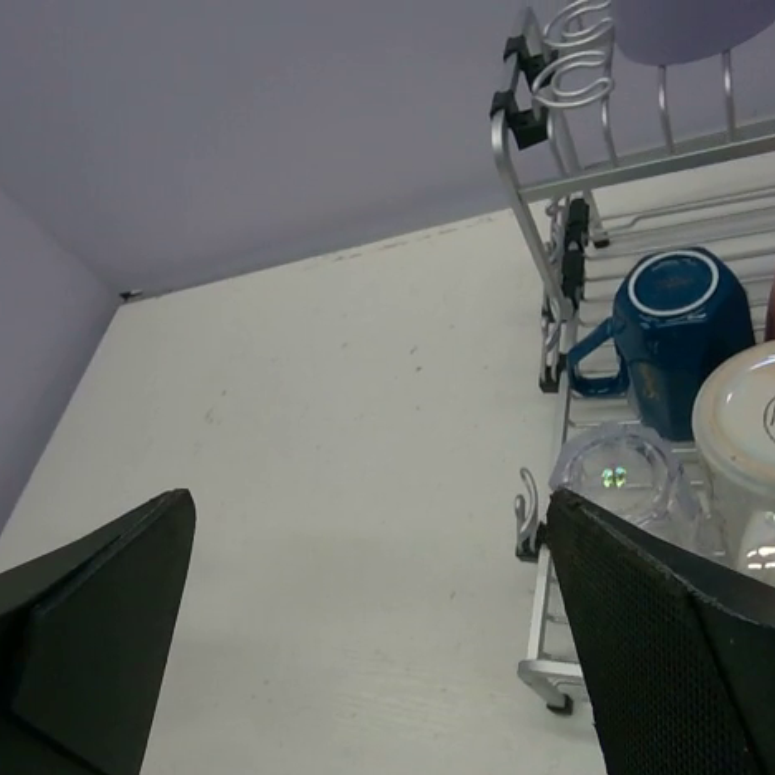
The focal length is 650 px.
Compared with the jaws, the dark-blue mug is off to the right.
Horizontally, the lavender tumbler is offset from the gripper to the right.
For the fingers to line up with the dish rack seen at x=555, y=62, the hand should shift 10 centimetres right.
